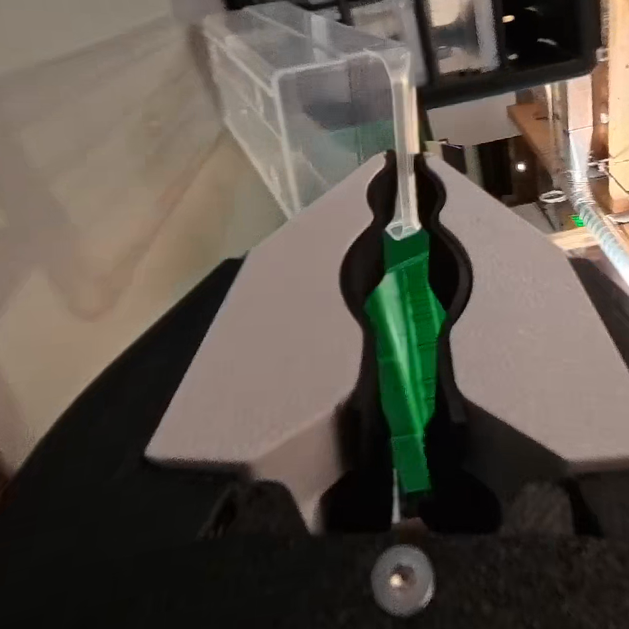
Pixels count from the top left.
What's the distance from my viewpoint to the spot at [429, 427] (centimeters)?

I'd say 42.2 centimeters.

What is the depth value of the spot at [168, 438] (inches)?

Depth: 2.9 inches.

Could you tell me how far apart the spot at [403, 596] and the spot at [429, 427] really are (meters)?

Estimated: 0.377 meters.

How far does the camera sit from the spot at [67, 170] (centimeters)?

Roughly 14.2 centimeters.

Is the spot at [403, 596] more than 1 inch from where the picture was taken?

Yes

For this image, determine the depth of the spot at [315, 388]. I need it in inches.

The spot at [315, 388] sits about 3.0 inches away.

